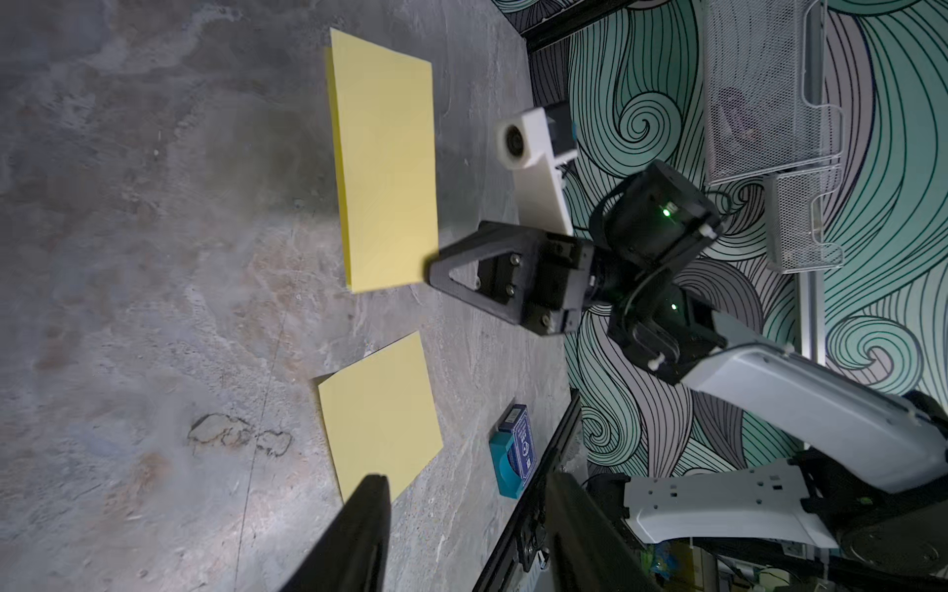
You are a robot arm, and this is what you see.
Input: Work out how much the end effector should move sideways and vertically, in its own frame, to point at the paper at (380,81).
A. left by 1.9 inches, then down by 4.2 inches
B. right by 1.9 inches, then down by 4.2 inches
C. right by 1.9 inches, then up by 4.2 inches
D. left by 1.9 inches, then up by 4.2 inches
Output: D
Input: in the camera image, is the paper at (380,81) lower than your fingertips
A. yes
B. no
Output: B
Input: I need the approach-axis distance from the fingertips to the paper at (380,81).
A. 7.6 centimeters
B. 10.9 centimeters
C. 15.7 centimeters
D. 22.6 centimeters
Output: C
